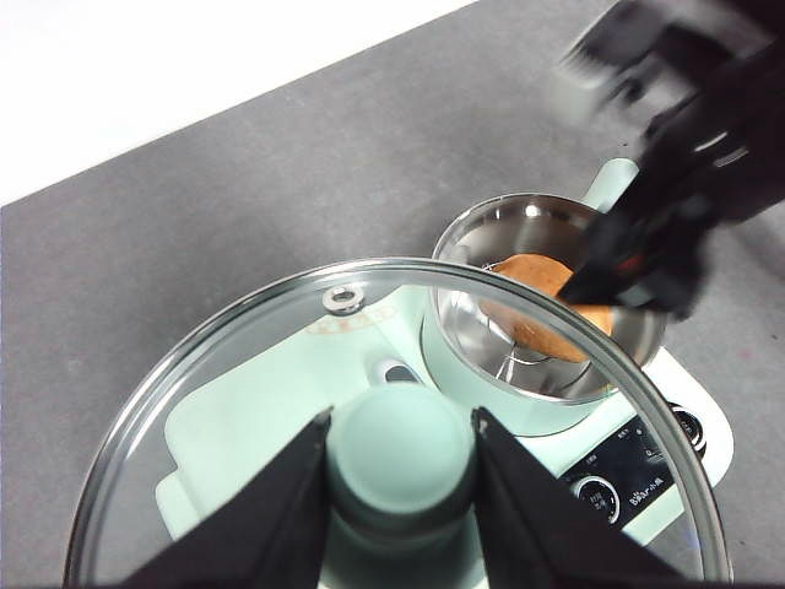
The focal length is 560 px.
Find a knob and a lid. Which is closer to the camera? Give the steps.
Knob: pixel (593, 490), depth ≈ 37.7 cm
Lid: pixel (394, 493), depth ≈ 10.2 cm
Depths: 10.2 < 37.7
Closer to the camera: lid
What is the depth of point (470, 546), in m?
0.115
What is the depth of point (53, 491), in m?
0.429
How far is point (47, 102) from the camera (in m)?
0.492
